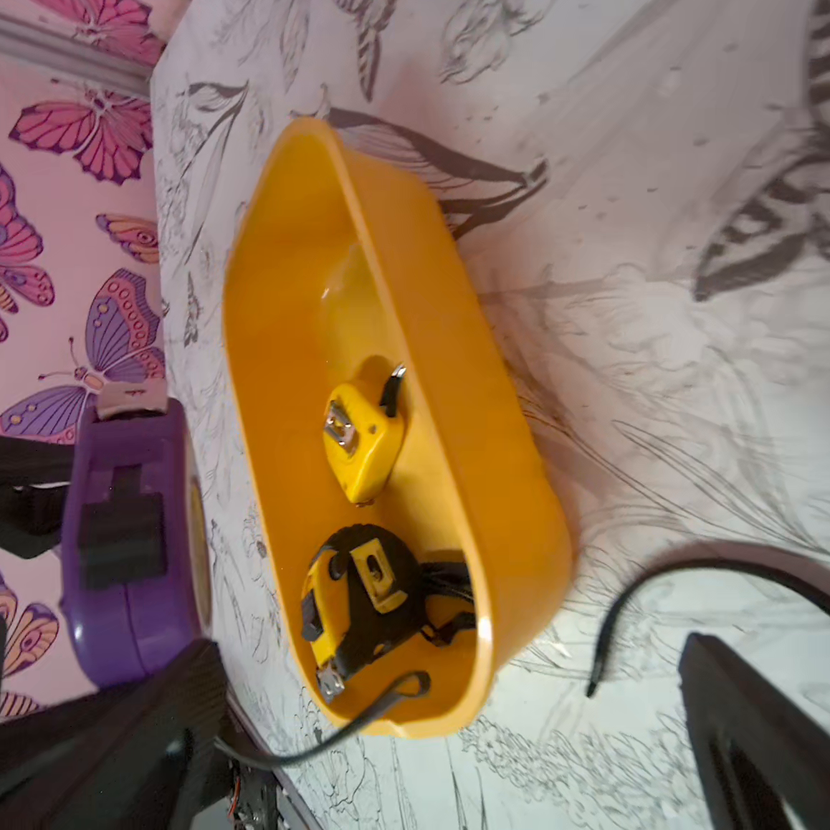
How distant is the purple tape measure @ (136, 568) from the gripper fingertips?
85 mm
